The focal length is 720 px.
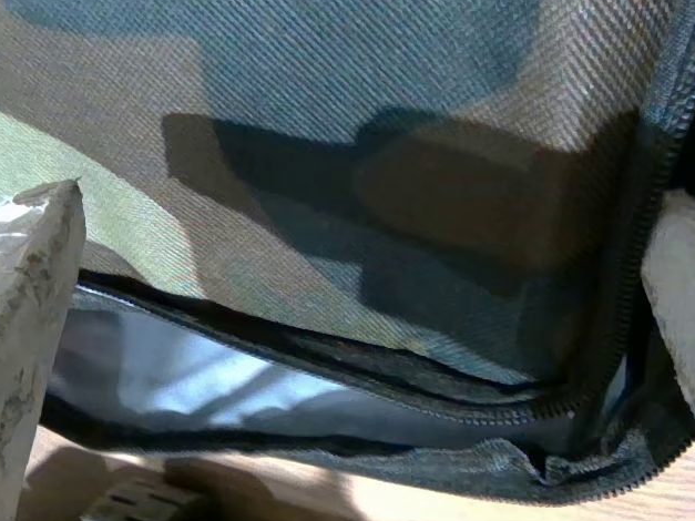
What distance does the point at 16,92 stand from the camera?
13.4cm

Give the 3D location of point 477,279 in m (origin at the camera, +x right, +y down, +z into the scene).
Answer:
(0.023, 0.003, 0.128)

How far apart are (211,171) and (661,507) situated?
341mm

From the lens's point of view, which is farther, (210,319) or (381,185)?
(210,319)

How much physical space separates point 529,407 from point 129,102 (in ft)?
0.308

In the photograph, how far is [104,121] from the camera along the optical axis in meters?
0.132

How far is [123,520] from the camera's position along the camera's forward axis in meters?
0.432

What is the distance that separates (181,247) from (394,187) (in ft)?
0.170

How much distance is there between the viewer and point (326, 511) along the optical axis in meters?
0.476

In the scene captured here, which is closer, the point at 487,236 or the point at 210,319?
the point at 487,236

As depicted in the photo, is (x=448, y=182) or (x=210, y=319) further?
(x=210, y=319)

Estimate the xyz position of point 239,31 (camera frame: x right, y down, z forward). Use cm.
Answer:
(-1.7, -3.6, 11.2)

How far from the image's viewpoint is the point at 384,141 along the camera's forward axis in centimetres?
11.6

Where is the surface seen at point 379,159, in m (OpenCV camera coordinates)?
(0.005, -0.017, 0.118)

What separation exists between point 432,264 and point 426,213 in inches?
0.44

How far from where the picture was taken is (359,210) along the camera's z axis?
126 millimetres

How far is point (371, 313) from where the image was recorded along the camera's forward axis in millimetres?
144

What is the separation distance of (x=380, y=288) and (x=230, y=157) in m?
0.038

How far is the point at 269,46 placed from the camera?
11.2 cm

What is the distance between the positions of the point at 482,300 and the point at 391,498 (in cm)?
34.6

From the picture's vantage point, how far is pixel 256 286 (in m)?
0.149
